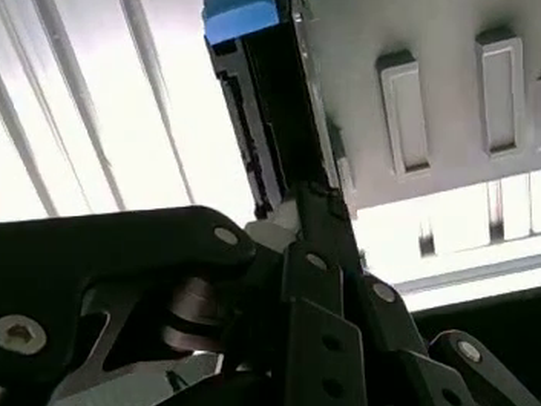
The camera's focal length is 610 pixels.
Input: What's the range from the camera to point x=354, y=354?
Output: 9.2 centimetres
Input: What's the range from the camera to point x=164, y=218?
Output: 10.9 centimetres
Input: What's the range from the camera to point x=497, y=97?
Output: 29.7 centimetres
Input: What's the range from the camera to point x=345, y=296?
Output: 12.4 centimetres
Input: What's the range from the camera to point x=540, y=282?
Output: 35.6 centimetres
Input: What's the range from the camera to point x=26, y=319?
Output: 7.6 centimetres
